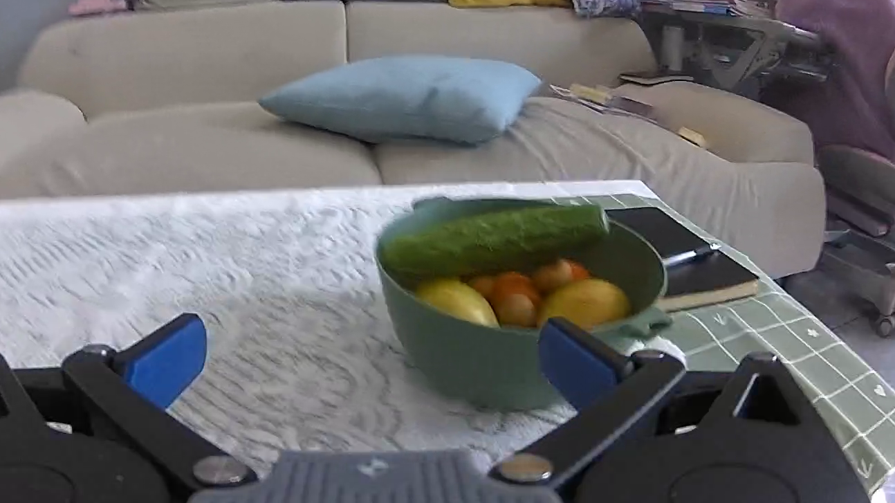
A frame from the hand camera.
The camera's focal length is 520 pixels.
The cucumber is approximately 4 centimeters in width.
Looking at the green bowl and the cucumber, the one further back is the cucumber.
